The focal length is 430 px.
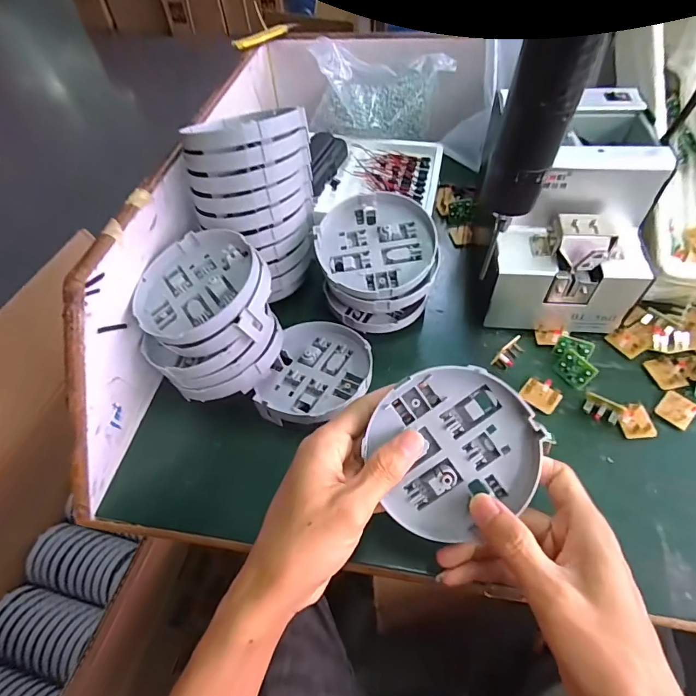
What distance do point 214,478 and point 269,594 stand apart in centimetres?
21.8

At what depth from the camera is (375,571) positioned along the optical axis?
0.31 metres

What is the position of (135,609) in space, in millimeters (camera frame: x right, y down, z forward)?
(-267, 329, 537)

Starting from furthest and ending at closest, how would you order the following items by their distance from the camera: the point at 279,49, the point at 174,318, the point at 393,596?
the point at 393,596 > the point at 279,49 > the point at 174,318

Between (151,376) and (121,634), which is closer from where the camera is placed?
(151,376)

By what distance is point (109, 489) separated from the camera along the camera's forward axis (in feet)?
1.13

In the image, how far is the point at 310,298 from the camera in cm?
45.7

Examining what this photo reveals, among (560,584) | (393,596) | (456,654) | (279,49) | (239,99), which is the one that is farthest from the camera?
(456,654)

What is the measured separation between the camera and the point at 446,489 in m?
0.27

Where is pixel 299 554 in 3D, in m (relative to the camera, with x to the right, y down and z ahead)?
(-0.026, 0.108, 0.223)

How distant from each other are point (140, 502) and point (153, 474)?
0.083 ft

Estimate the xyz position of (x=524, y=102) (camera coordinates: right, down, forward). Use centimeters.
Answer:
(9.0, -12.5, 21.8)

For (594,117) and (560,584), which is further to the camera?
(594,117)

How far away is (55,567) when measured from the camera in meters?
0.73

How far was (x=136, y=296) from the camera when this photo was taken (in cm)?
35.3

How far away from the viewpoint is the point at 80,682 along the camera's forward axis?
1.613 ft

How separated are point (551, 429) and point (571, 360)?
0.07 metres

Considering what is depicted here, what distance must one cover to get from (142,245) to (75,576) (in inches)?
26.76

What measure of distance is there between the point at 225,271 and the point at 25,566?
71.4 centimetres

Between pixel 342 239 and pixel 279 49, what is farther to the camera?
pixel 279 49

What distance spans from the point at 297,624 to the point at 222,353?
1.155ft

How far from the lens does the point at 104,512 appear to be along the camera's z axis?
340 mm

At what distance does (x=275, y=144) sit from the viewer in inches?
13.93
